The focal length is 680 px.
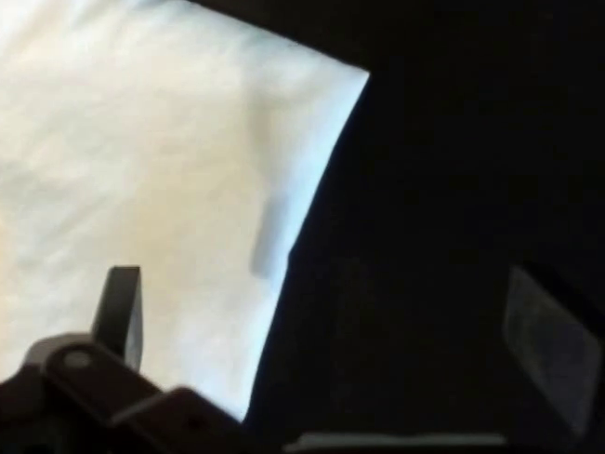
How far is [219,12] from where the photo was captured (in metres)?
0.228

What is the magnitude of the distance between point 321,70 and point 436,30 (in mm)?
39

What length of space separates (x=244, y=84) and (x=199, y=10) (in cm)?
2.9

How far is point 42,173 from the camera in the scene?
0.229 meters

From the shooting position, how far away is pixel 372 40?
0.759 ft

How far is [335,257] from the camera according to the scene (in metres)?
0.253

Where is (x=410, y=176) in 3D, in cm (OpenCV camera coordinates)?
(3.7, -1.8, 24.4)

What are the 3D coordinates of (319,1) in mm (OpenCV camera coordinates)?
(5, -75, 228)

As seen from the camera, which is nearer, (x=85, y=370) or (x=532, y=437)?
(x=85, y=370)

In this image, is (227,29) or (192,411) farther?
(227,29)

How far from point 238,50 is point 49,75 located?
6.6 cm

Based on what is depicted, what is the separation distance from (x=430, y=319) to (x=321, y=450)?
6.76 inches

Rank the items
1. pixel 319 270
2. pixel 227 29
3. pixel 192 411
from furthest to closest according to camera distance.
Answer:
1. pixel 319 270
2. pixel 227 29
3. pixel 192 411

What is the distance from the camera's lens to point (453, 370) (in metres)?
0.263

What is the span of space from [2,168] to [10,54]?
4.0 cm

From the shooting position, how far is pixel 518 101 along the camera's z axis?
23.7 centimetres

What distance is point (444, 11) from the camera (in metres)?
0.229

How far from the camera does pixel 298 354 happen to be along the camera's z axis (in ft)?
0.866

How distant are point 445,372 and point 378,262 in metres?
0.049

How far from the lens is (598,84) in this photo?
0.770 feet

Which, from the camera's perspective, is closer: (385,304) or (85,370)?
(85,370)

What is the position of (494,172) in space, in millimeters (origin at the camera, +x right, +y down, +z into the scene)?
(64, -19, 243)

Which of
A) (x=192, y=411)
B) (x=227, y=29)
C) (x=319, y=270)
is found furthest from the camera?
(x=319, y=270)
